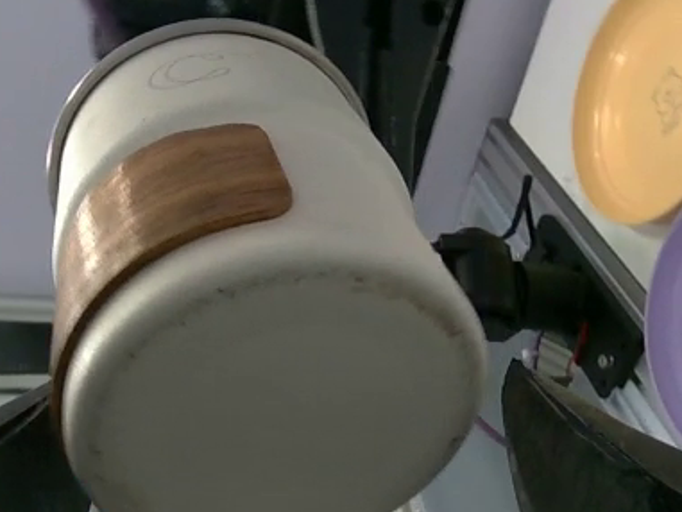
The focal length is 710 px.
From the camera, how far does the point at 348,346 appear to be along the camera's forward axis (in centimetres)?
9.4

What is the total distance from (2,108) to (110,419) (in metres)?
0.776

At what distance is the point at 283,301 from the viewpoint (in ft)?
0.289

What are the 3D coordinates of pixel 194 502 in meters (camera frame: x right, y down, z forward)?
(-0.022, 0.038, 0.106)

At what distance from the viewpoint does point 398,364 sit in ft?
0.321

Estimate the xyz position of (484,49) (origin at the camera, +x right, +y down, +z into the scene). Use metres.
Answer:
(0.164, -0.237, 0.819)

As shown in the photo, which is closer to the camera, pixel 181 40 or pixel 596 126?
pixel 181 40

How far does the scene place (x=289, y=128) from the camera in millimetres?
115

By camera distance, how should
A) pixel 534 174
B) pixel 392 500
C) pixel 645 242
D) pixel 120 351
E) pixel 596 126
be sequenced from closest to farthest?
pixel 120 351 → pixel 392 500 → pixel 645 242 → pixel 596 126 → pixel 534 174

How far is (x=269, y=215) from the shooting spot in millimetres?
93

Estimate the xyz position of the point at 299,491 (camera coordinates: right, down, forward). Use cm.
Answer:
(-0.7, 3.7, 10.9)

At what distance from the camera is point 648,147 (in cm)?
56.8

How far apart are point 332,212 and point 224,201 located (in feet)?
0.048

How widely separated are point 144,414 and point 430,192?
847mm

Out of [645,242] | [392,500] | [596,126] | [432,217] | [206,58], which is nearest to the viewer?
[392,500]

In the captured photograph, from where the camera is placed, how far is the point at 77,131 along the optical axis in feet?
0.437

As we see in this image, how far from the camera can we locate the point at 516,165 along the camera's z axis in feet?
2.609

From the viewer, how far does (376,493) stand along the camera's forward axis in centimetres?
11.2

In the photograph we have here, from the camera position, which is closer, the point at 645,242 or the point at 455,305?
the point at 455,305

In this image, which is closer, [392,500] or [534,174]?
[392,500]
